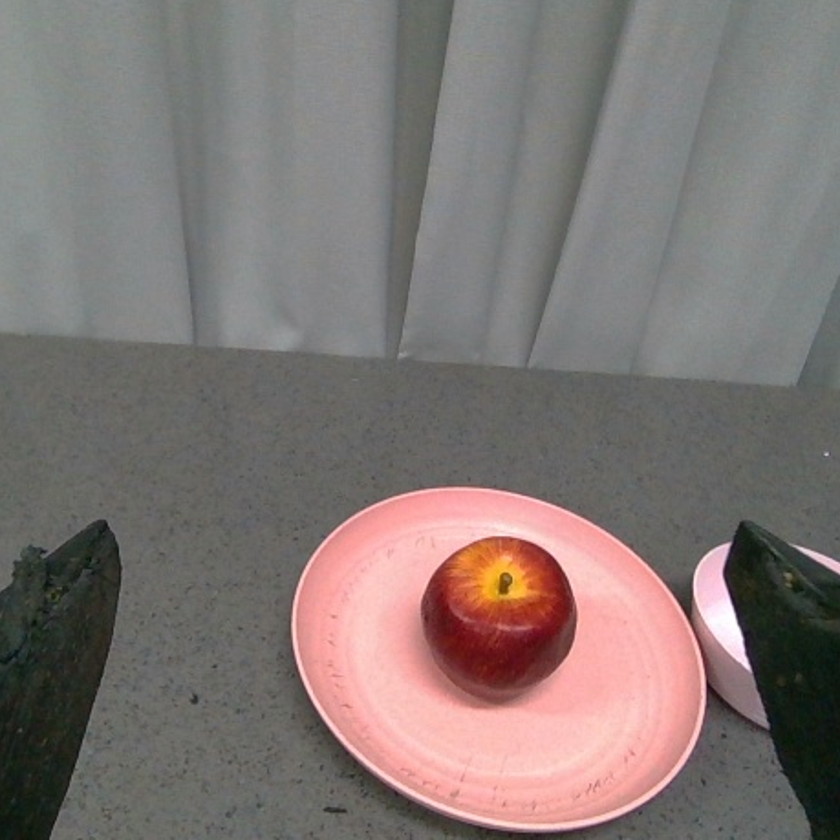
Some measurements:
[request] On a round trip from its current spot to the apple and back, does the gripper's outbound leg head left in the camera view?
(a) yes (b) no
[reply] b
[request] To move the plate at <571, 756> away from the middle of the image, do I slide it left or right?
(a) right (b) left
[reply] a
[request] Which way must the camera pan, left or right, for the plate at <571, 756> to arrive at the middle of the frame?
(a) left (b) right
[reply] b
